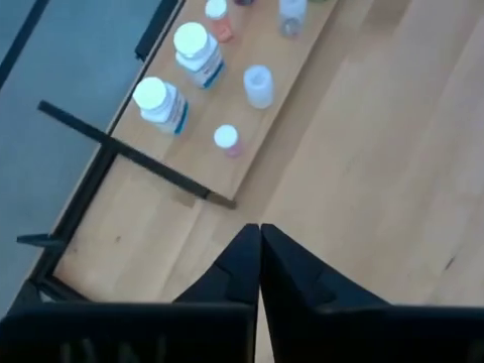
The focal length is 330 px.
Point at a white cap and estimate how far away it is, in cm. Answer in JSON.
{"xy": [192, 36], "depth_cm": 37.4}
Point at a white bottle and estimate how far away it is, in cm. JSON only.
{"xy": [199, 56], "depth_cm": 38.1}
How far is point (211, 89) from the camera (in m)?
0.448
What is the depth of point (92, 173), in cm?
49.5
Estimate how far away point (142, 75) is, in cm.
48.7
